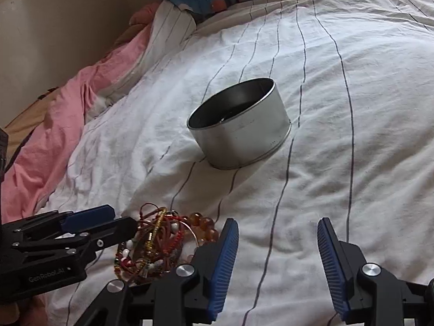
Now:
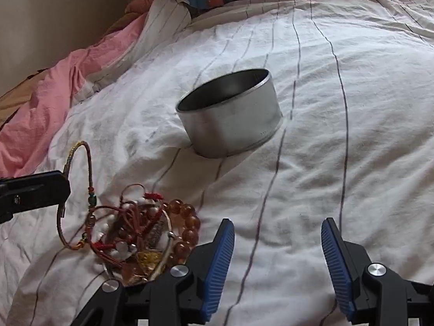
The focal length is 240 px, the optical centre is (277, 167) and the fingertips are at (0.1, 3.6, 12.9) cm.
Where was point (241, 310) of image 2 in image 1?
[257, 313]
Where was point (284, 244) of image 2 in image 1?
[296, 250]
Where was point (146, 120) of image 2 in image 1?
[160, 134]
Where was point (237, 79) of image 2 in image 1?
[244, 89]
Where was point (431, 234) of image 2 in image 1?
[433, 236]
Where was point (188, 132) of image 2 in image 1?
[201, 146]
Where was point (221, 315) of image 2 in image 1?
[239, 319]
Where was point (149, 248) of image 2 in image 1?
[173, 262]
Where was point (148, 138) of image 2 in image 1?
[163, 154]
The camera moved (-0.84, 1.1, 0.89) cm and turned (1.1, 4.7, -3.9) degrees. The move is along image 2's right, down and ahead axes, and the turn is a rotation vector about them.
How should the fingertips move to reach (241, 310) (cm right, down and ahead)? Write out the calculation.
In image 1: (257, 313)
Lens distortion: large, but it has little effect on this depth
With the camera's turn undone = (257, 313) rotated by (-1.1, -4.7, 3.9) degrees = (226, 319)
Parallax in x = 226 - 241 = -15 px
Pixels from centre = 226 - 277 = -51 px
Depth = (focal length * move right - pixels from centre * move ahead) / parallax = (240 * (-0.84) - (-51) * 0.89) / (-15) = (-201.6 - (-45.39)) / (-15) = -156.21 / (-15) = 10.4 cm
Right of the camera ≈ -1.9 cm
Down from the camera ≈ 7.1 cm
From the fingertips = (right, down, depth) - fingertips = (-1.9, 7.1, 10.4) - (0.1, 3.6, 12.9) = (-2.0, 3.5, -2.5) cm
If I closed now, would that point be between the fingertips? no
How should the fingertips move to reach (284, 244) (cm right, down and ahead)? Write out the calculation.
In image 1: (296, 250)
Lens distortion: small
With the camera's turn undone = (296, 250) rotated by (-1.1, -4.7, 3.9) degrees = (270, 255)
Parallax in x = 270 - 284 = -14 px
Pixels from centre = 270 - 277 = -7 px
Depth = (focal length * move right - pixels from centre * move ahead) / parallax = (240 * (-0.84) - (-7) * 0.89) / (-14) = (-201.6 - (-6.23)) / (-14) = -195.37 / (-14) = 14.0 cm
Right of the camera ≈ 0.4 cm
Down from the camera ≈ 4.7 cm
From the fingertips = (right, down, depth) - fingertips = (0.4, 4.7, 14.0) - (0.1, 3.6, 12.9) = (0.3, 1.1, 1.1) cm
If I closed now, would that point be between the fingertips? maybe
